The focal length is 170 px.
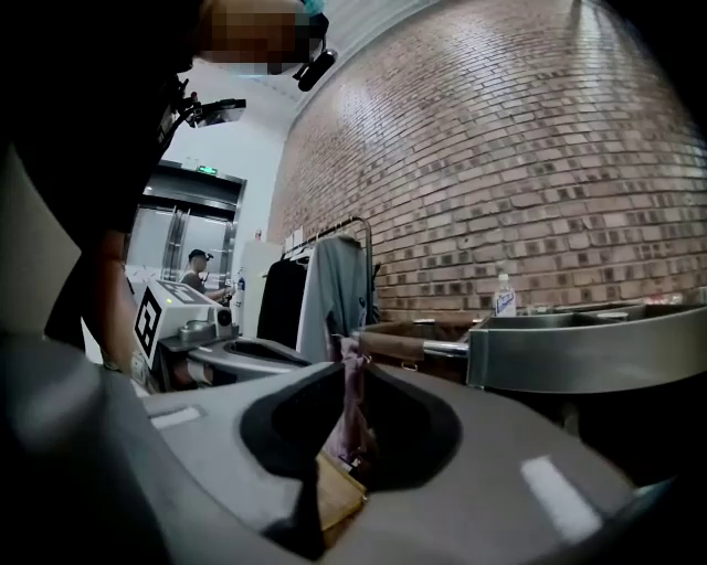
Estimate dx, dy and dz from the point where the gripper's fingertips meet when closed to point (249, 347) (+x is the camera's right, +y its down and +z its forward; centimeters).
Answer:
(-10.7, 1.7, 4.9)

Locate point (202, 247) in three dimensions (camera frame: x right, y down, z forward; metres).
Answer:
(-2.506, -0.566, 2.151)

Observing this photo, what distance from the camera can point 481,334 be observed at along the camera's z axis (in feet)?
0.61

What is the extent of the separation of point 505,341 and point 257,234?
7.622ft

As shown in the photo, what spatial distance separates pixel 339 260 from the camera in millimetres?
639

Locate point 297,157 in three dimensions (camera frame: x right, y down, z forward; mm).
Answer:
(-879, -1904, 2122)

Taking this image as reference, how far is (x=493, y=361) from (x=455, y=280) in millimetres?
519

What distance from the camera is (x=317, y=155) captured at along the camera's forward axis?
163.1 centimetres

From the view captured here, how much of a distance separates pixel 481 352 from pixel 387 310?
66.9 cm

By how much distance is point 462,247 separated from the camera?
0.61 meters

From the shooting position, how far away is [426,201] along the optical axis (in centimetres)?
72.8

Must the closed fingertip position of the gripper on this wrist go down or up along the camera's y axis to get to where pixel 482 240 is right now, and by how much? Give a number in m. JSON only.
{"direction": "up", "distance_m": 0.218}

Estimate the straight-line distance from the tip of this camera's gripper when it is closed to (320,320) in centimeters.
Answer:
40.8

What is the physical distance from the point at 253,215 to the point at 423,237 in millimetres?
2991

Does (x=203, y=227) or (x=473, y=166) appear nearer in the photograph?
(x=473, y=166)

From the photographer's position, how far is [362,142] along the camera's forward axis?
43.14 inches

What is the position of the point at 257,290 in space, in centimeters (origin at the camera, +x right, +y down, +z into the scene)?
(-114.6, 10.2, 180.2)

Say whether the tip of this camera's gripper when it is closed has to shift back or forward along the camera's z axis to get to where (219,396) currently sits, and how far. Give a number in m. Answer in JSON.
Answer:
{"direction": "back", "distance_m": 0.061}

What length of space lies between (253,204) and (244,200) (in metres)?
0.18

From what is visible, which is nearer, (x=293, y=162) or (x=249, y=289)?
(x=249, y=289)

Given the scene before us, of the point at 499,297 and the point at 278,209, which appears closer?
the point at 499,297

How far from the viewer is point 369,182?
3.326ft

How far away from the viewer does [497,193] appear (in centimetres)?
50.1

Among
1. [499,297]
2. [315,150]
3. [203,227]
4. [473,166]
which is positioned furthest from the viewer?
[203,227]

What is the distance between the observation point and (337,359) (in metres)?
0.55

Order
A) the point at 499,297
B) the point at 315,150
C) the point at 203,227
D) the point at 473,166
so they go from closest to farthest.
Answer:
1. the point at 499,297
2. the point at 473,166
3. the point at 315,150
4. the point at 203,227

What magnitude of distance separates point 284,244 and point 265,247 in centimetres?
23.8
